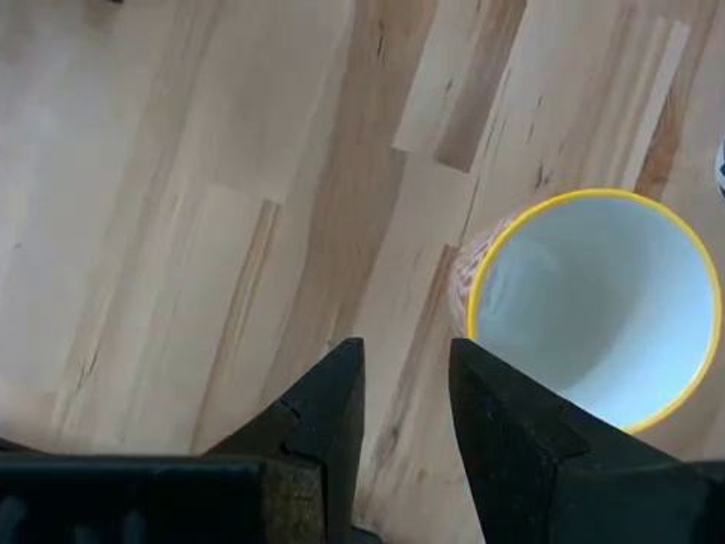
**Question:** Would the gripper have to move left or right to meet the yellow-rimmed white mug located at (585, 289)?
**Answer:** Right.

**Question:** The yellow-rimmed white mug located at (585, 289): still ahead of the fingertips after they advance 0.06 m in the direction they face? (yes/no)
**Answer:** Yes.

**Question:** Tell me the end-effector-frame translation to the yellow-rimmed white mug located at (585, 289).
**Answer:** 0.107 m right; 0.042 m down; 0.151 m forward.

